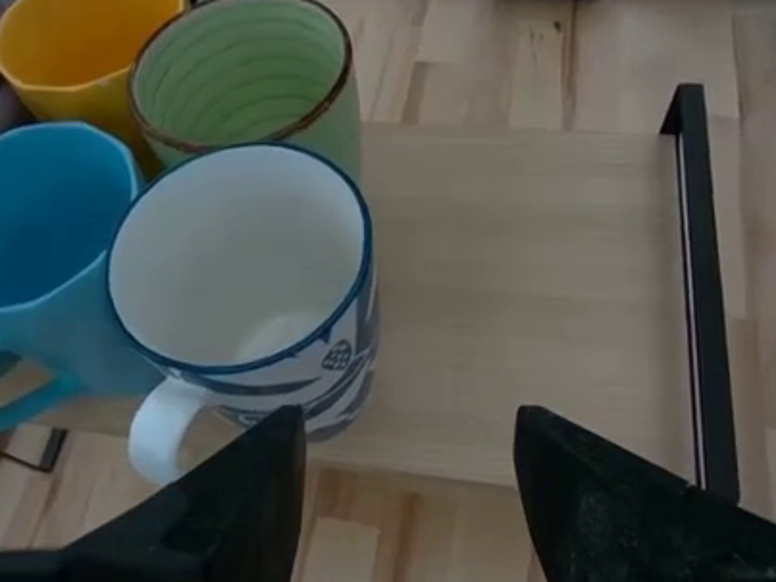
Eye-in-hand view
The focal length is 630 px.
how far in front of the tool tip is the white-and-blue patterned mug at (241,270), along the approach 116 millimeters along the approach axis.
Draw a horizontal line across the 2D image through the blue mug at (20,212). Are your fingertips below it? Yes.
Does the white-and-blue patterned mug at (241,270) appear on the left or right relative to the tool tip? Pretty sure it's left.
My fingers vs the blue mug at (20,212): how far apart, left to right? Best guess: 150 millimeters left.
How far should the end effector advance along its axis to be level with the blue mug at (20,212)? About 155 millimeters along the axis.
